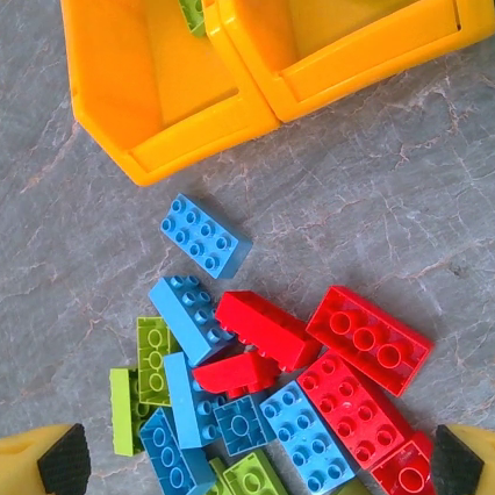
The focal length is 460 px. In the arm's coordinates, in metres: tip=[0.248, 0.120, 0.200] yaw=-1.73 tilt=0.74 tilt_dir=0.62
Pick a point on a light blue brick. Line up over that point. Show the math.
Light blue brick: at (315, 452)
Going straight down, the gripper lands at: (440, 349)
Error right in the image ≈ -0.065 m
Error up in the image ≈ -0.061 m
Image right, in the arm's axes = (cos(yaw), sin(yaw)) = (cos(-1.73), sin(-1.73)) = (-0.159, -0.987)
Image up, in the arm's axes = (-sin(yaw), cos(yaw)) = (0.987, -0.159)
Move = error right × image right + error up × image up = -0.065 × (-0.159, -0.987) + (-0.061) × (0.987, -0.159) = (-0.050, 0.074) m
New position = tip + move = (0.248, 0.120) + (-0.050, 0.074) = (0.198, 0.194) m
Distance to move = √((-0.050)² + 0.074²) = 0.089 m
Lined up before moving (within 0.02 m)? 0.089 ≥ 0.02, so no
